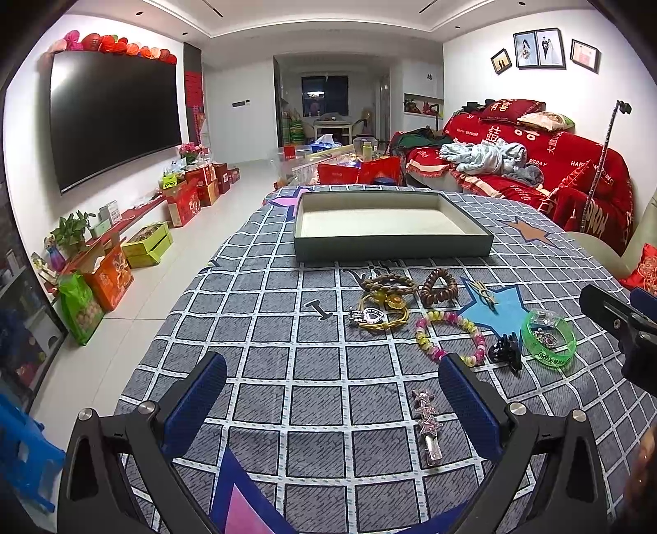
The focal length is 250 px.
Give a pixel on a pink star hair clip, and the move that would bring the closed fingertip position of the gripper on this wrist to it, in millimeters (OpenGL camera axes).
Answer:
(429, 423), offset (68, -63, -15)

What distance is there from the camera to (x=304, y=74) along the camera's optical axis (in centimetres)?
439.5

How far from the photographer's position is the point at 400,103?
12.974 feet

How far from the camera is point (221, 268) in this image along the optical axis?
0.325m

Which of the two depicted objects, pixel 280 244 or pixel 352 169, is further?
pixel 352 169

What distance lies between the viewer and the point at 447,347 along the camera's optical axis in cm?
20.7

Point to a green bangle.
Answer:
(550, 341)

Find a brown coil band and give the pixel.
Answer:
(439, 288)

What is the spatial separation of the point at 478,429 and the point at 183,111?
12.321 feet

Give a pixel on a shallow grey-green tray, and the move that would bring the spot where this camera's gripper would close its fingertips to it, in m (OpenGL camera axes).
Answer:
(394,247), offset (0.083, 0.079, -0.190)

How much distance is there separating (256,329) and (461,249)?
0.289 metres

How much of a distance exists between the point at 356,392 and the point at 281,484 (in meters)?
0.090

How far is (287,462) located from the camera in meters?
0.133

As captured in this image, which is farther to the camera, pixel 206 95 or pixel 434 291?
pixel 206 95

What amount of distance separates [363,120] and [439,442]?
20.838 ft

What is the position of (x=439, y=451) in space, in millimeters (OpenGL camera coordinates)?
(73, -114, -130)

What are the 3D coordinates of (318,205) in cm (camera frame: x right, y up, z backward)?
(-2.5, 14.9, -48.4)

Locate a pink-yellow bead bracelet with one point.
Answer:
(448,337)

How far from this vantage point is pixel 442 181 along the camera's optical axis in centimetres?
183.1

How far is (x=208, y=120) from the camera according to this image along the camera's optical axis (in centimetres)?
375.6

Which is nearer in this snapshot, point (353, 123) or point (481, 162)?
point (481, 162)

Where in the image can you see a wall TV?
(111,119)

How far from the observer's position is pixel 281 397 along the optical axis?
0.576ft
